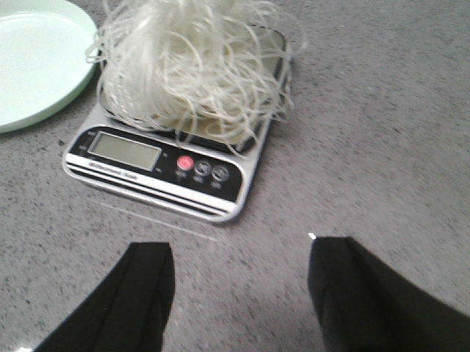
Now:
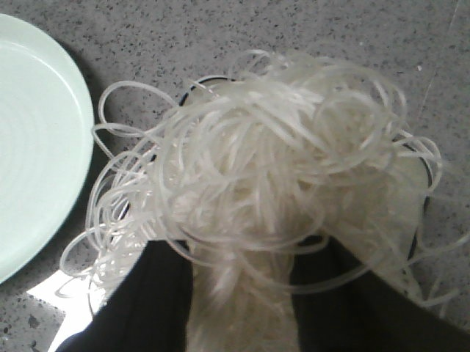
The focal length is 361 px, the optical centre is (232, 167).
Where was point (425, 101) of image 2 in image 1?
[295, 34]
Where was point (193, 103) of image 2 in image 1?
out of view
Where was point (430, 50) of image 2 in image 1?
[297, 12]
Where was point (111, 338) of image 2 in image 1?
on the gripper
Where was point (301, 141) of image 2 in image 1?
out of view
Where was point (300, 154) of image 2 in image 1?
out of view
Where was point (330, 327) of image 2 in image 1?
on the gripper
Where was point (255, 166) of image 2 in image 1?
out of view
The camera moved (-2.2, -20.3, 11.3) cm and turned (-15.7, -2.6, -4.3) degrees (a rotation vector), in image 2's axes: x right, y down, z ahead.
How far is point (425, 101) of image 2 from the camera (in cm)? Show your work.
In image 1: (295, 34)
Lens distortion: small
Without the rotation = (295, 34) rotated by (15.7, 2.6, 4.3) degrees = (339, -90)
Disparity in y = -90 - 101 = -191 px
Pixels from centre = -90 - 167 = -257 px
Depth = (focal length * move down - pixels from centre * move ahead) / disparity = (361 * (-20.3) - (-257) * 11.3) / (-191) = (-7328.3 - (-2904.1)) / (-191) = -4424.2 / (-191) = 23.2 cm
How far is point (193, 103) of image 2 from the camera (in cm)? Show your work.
In image 1: out of view, so can't triangulate
Estimated depth ≈ 13.8 cm
